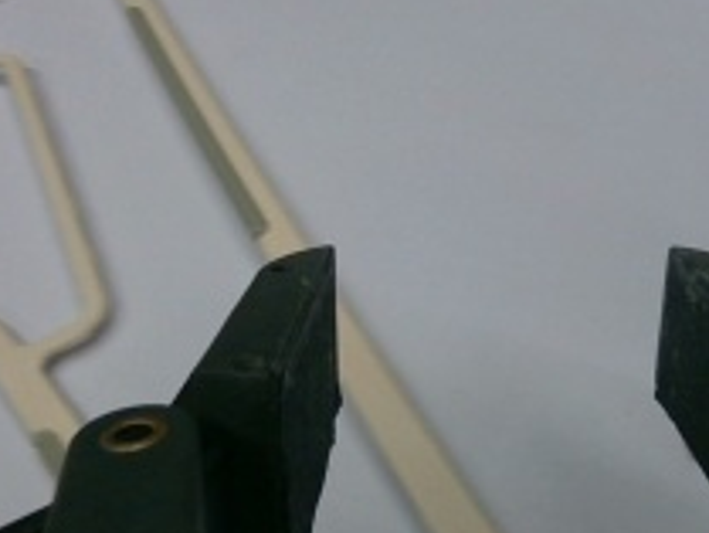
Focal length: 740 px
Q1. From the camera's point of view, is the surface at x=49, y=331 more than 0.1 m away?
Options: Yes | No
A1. Yes

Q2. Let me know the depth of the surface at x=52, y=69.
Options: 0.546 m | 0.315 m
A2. 0.315 m

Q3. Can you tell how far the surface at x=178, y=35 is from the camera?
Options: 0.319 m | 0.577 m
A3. 0.319 m

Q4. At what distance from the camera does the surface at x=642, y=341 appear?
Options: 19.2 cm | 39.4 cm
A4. 19.2 cm

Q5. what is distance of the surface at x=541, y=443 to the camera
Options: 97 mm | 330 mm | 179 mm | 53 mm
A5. 179 mm

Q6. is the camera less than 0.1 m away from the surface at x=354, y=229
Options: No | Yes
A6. No

